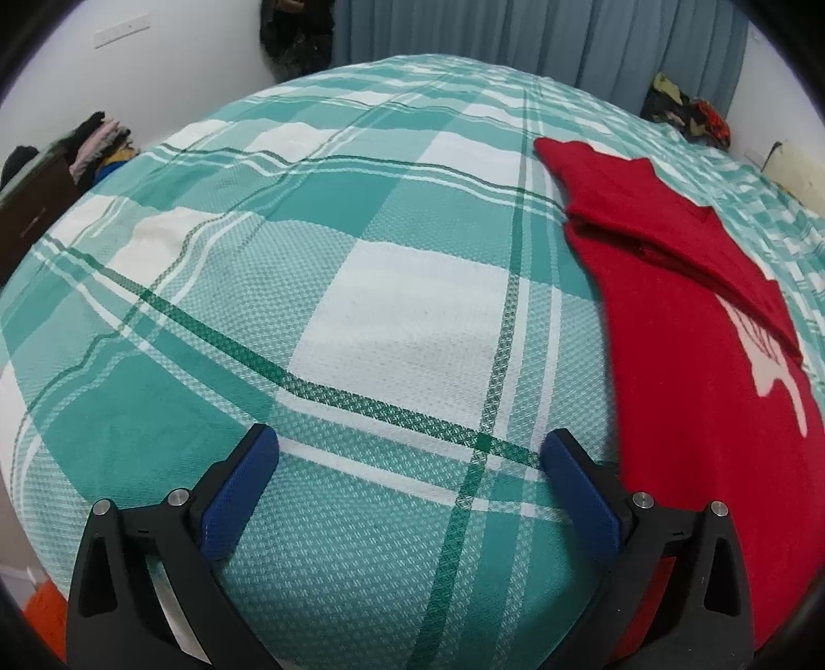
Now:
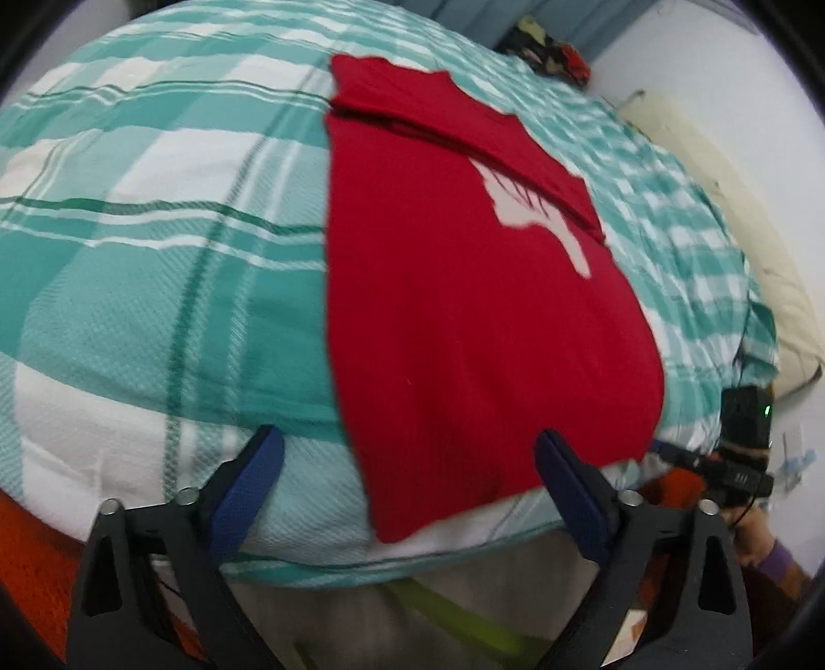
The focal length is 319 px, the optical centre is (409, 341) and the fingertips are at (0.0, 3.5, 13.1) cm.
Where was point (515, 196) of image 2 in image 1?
[757, 342]
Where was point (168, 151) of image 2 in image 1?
[372, 287]
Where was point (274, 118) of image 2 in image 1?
[512, 236]
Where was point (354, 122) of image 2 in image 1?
[604, 246]
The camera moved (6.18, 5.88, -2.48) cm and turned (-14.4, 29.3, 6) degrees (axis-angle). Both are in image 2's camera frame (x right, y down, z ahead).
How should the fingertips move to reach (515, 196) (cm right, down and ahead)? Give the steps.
In image 1: (757, 342)
Lens distortion: too large to triangulate
Depth by eye ≈ 23.5 cm
Right of the camera ≈ 8.9 cm
Down from the camera ≈ -12.2 cm
Offset = (right, down, depth) - fingertips = (8.9, -12.2, 23.5) - (0.0, 3.5, 13.1) = (8.9, -15.7, 10.4) cm
Between the fingers? no
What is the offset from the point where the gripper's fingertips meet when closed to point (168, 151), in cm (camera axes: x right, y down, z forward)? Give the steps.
In image 1: (372, 287)
Lens distortion: too large to triangulate
Depth by eye ≈ 12.3 cm
Right of the camera ≈ -14.4 cm
Down from the camera ≈ -11.4 cm
Offset = (right, down, depth) - fingertips = (-14.4, -11.4, 12.3) - (0.0, 3.5, 13.1) = (-14.4, -14.9, -0.8) cm
Between the fingers? no
